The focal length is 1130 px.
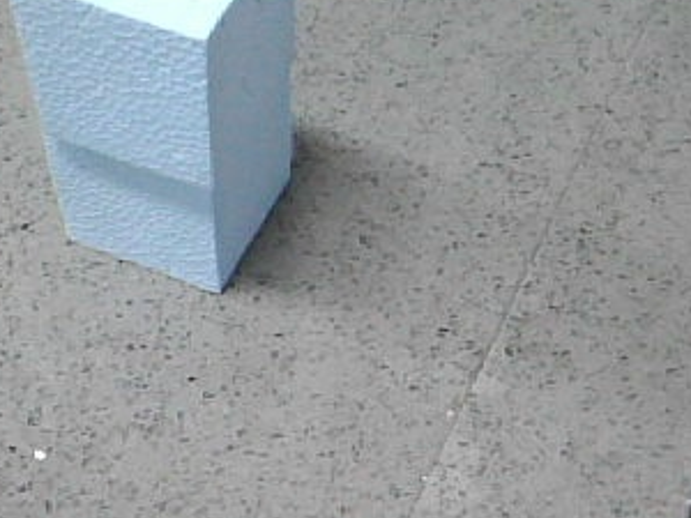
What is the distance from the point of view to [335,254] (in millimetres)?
396

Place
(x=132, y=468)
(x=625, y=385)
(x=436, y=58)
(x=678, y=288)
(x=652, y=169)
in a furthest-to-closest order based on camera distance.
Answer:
(x=436, y=58), (x=652, y=169), (x=678, y=288), (x=625, y=385), (x=132, y=468)

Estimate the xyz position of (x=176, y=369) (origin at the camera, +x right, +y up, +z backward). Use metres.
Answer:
(-0.055, -0.036, -0.363)

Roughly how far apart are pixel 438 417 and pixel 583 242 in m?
0.09

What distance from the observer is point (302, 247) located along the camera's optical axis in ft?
1.30

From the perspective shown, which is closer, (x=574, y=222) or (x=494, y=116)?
(x=574, y=222)

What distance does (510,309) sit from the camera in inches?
15.12

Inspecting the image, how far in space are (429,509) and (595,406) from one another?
0.07m

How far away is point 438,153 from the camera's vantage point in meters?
0.43

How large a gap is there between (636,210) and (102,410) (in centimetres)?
20.1

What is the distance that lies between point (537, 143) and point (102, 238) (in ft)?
0.55

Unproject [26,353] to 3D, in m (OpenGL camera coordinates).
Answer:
(-0.104, -0.031, -0.364)

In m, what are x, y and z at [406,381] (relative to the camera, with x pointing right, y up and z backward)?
(0.020, -0.039, -0.364)

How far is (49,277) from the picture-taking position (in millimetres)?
384

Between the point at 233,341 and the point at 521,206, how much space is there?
0.12m

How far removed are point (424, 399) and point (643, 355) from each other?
7.4 cm

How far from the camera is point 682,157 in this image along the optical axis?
0.43 meters

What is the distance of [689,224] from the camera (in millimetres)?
411

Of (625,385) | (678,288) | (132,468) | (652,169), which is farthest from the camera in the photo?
(652,169)

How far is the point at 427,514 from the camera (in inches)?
13.25

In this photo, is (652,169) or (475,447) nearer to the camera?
(475,447)

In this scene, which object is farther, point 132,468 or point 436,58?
point 436,58

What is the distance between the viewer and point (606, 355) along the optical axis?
374 mm
